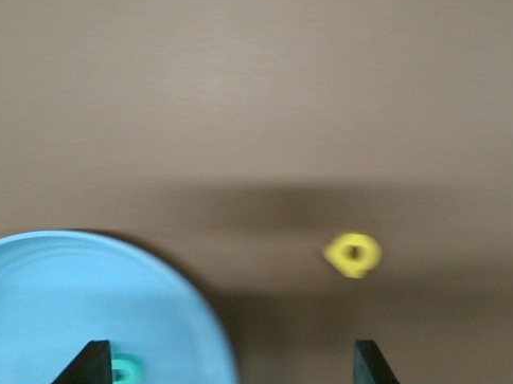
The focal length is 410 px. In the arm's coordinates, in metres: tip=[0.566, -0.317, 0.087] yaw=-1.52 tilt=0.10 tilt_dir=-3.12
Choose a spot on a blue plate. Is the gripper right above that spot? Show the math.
Blue plate: at (10, 311)
Where the gripper would land: (243, 265)
Error right in the picture ≈ -0.149 m
Error up in the picture ≈ -0.025 m
Picture right, in the arm's axes = (cos(yaw), sin(yaw)) = (cos(-1.52), sin(-1.52)) = (0.051, -0.999)
Picture up, in the arm's axes = (-sin(yaw), cos(yaw)) = (0.999, 0.051)
Move = error right × picture right + error up × picture up = -0.149 × (0.051, -0.999) + (-0.025) × (0.999, 0.051) = (-0.033, 0.148) m
Goal = tip + move = (0.566, -0.317) + (-0.033, 0.148) = (0.533, -0.169) m
Length of the move = √((-0.033)² + 0.148²) = 0.152 m
Lined up (within 0.02 m)? 0.152 ≥ 0.02, so no
